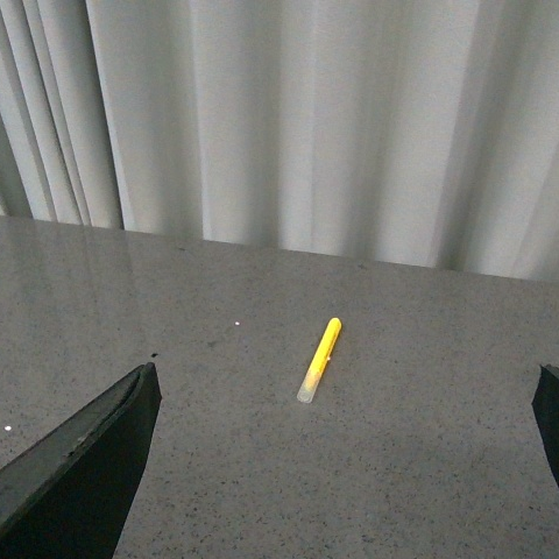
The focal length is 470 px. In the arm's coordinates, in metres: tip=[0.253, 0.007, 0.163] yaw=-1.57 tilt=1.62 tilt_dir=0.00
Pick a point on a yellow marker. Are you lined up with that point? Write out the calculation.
Yellow marker: at (322, 360)
Where the gripper would land if lowered vertically: below the image
Gap right in the image ≈ 0.022 m
Gap up in the image ≈ 0.325 m
Image right, in the arm's axes = (cos(yaw), sin(yaw)) = (cos(-1.57), sin(-1.57)) = (0.001, -1.000)
Image up, in the arm's axes = (-sin(yaw), cos(yaw)) = (1.000, 0.001)
Move = gap right × image right + gap up × image up = 0.022 × (0.001, -1.000) + 0.325 × (1.000, 0.001) = (0.325, -0.022) m
Target = tip + move = (0.253, 0.007) + (0.325, -0.022) = (0.578, -0.015) m
Distance to move = √(0.325² + (-0.022)²) = 0.326 m
Lined up (within 0.02 m)? 0.326 ≥ 0.02, so no
